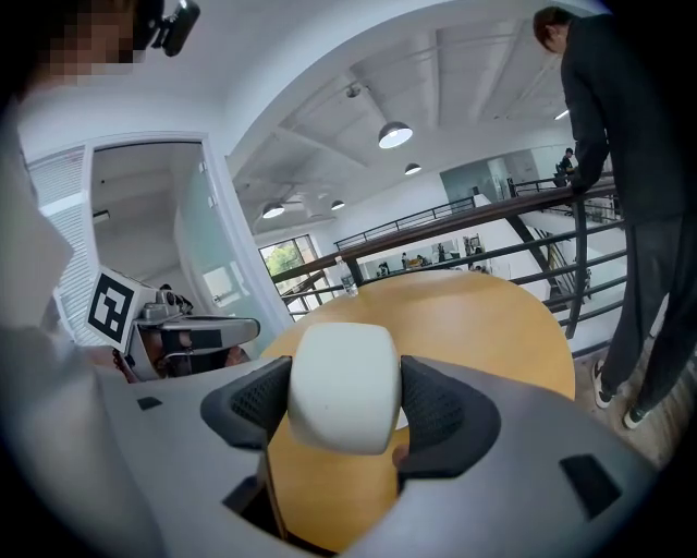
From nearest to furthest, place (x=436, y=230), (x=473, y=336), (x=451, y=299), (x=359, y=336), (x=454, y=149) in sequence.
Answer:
(x=359, y=336), (x=473, y=336), (x=451, y=299), (x=436, y=230), (x=454, y=149)

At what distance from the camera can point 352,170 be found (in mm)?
5466

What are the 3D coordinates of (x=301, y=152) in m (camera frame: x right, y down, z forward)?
(-1.134, -3.003, 3.402)

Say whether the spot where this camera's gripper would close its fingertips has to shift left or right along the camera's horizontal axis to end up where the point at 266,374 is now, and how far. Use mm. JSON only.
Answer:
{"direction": "left", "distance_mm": 31}

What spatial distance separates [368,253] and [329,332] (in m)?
0.889

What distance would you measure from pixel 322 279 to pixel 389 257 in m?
2.690

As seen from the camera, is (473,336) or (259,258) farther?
(259,258)

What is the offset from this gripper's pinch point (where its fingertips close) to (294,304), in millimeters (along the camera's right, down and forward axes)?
(-1902, 1030, 5619)

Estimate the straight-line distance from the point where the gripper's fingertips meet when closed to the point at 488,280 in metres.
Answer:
0.651

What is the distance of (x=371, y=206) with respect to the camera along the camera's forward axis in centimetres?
619.5

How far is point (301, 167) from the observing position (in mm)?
4036

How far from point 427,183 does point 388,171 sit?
1.490 m

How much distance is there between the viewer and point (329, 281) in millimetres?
6062

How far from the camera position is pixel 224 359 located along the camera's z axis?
16.8 cm

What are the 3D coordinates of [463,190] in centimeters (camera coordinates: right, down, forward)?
(401.9, -293.0, 463.9)

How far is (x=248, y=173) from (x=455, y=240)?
6731 millimetres

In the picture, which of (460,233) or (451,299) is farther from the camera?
(460,233)

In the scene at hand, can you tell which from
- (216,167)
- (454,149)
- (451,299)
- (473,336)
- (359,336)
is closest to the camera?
(359,336)

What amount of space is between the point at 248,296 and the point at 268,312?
202 millimetres

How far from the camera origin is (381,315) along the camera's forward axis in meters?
0.592

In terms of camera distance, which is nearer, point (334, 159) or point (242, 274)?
point (242, 274)

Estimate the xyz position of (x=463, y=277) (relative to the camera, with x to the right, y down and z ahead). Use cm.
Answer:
(47.6, 1.1, 59.4)

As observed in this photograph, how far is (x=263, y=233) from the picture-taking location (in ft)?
13.736

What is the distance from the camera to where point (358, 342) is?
0.264 ft

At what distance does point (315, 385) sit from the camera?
6.9 centimetres

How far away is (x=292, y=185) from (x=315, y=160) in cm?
108.3

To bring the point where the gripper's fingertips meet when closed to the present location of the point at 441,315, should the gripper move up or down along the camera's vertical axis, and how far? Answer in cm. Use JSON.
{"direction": "down", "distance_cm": 7.1}
